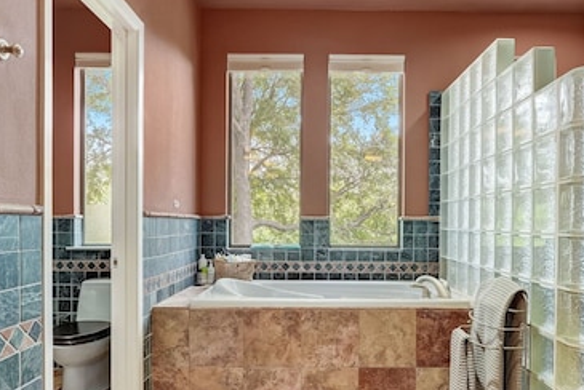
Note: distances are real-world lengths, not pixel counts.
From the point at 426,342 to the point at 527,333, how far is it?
0.55 meters

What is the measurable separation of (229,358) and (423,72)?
248 cm

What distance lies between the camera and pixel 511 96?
2.05m

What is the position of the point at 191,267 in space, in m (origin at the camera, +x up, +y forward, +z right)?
(-0.53, 3.06, -0.71)

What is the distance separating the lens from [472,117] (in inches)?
101

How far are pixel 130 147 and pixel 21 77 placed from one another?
83 cm

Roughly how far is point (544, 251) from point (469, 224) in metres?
0.85

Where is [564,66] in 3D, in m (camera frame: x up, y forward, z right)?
(0.96, 3.20, 2.05)

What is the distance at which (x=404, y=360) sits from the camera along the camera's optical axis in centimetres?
219

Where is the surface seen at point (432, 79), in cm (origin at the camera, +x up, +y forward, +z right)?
(87, 330, 108)

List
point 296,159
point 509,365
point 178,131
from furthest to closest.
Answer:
point 296,159 > point 178,131 > point 509,365

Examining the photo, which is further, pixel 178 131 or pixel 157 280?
pixel 178 131

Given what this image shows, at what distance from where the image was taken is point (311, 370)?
7.27 ft

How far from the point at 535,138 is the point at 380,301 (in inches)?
42.6

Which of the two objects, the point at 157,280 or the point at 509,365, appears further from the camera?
the point at 157,280

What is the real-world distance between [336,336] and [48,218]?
1.46 m

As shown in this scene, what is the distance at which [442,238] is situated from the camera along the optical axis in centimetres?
309

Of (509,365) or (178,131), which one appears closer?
(509,365)

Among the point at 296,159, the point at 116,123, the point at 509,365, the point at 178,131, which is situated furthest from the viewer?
the point at 296,159

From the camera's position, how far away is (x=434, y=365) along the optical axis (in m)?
2.18

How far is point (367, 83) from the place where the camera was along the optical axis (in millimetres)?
3370

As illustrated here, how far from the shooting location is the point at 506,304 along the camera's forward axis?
5.60 feet

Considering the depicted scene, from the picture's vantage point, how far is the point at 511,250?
78.8 inches
